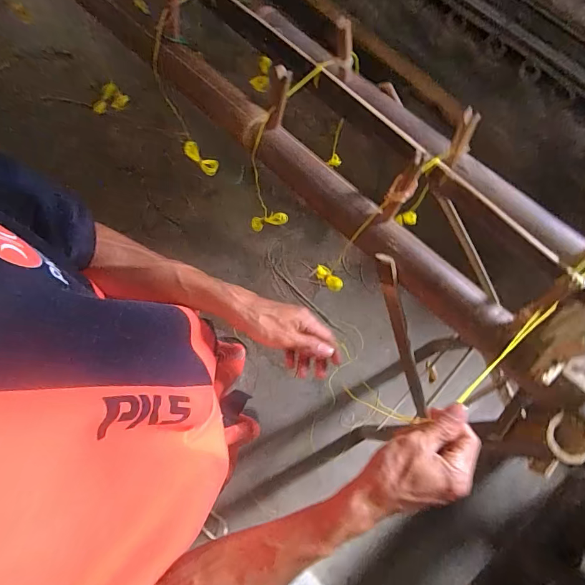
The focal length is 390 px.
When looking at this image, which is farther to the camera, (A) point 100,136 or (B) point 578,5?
(A) point 100,136

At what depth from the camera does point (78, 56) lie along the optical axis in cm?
131.6

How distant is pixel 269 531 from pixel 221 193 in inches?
49.56

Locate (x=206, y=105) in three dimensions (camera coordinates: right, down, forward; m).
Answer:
(-0.110, -0.240, 0.494)

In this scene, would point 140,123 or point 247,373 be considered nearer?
point 247,373

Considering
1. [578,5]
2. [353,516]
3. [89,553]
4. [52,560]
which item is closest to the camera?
[52,560]

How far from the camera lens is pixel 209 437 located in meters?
0.409

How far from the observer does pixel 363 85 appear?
1.626ft

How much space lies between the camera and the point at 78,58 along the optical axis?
131.9 cm

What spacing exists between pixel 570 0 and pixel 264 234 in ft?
3.515

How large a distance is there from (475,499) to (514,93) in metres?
1.335

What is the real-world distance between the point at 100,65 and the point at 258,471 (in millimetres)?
1455

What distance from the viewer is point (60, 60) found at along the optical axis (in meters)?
1.318

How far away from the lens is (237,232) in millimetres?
1379

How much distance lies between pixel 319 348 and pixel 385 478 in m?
0.146

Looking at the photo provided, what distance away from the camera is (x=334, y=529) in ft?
0.957

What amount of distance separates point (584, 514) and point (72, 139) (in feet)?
6.306

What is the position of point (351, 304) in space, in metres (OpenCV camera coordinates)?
(0.198, 0.039, 1.296)

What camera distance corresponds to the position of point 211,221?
141.1 centimetres

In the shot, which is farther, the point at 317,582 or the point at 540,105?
the point at 540,105

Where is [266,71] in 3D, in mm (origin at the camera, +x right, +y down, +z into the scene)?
(-46, -392, 685)

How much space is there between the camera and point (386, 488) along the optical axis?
0.964 ft

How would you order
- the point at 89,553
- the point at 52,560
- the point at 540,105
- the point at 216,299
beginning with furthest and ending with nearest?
the point at 540,105 > the point at 216,299 > the point at 89,553 > the point at 52,560
